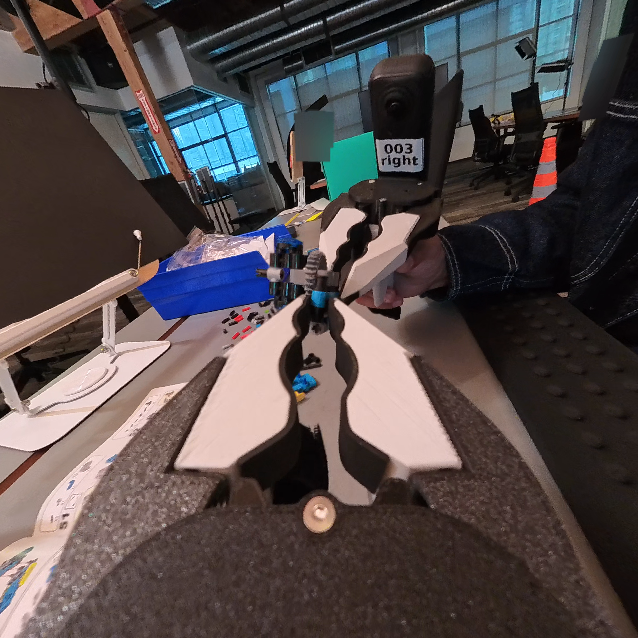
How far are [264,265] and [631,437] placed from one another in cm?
48.7

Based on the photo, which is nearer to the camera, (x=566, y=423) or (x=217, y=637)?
(x=217, y=637)

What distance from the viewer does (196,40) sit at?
172.65 inches

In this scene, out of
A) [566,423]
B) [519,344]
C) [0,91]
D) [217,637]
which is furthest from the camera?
[0,91]

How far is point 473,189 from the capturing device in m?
4.086

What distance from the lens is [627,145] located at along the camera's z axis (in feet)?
0.781

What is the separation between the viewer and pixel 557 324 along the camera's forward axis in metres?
0.270

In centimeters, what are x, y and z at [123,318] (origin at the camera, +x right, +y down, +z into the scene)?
(-191.1, -0.6, 286.7)

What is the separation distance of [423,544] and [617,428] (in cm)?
21.5

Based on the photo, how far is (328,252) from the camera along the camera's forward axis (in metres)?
0.193

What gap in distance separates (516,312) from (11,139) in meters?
0.660

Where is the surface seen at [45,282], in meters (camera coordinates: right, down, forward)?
(-0.330, -0.044, 0.356)

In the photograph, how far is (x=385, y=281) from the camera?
0.222 m

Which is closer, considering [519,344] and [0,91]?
[519,344]

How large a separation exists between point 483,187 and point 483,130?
72.6 centimetres

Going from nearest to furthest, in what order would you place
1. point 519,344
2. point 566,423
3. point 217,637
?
point 217,637 → point 566,423 → point 519,344

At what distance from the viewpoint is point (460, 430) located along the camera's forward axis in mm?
70

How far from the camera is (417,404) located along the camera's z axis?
3.03 inches

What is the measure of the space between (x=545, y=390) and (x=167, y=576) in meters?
0.259

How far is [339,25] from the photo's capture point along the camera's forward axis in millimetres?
4555

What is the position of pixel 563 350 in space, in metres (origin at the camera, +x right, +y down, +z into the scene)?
(0.209, 0.027, 0.240)

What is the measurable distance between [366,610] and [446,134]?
108.9 cm
